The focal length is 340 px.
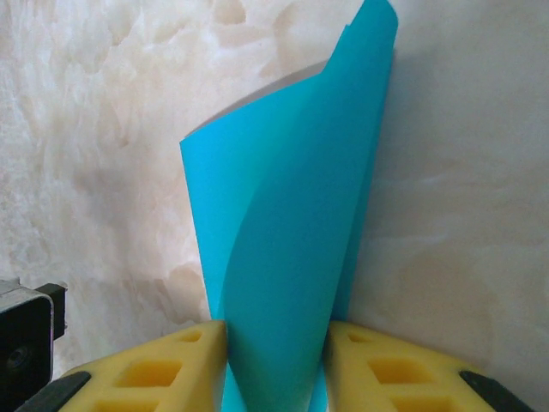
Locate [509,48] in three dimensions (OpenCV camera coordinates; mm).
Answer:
(41, -28, 58)

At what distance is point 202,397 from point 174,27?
11.8 cm

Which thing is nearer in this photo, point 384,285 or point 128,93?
point 384,285

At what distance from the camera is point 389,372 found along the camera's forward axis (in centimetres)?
7.2

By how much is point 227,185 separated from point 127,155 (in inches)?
3.08

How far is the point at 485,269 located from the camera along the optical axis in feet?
0.22

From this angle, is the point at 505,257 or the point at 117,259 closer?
the point at 505,257

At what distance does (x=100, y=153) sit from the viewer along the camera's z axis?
17.8 centimetres

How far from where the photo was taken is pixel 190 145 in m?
0.12

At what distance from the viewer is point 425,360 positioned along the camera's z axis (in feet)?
0.23

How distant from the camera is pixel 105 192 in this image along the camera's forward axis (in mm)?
182

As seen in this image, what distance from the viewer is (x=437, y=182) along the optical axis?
0.07m

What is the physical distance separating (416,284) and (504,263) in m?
0.02

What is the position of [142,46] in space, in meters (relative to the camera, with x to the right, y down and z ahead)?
(-0.054, -0.066, 0.136)

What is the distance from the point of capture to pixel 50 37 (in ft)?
0.67

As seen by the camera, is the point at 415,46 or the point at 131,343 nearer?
the point at 415,46

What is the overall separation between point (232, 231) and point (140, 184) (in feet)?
0.23
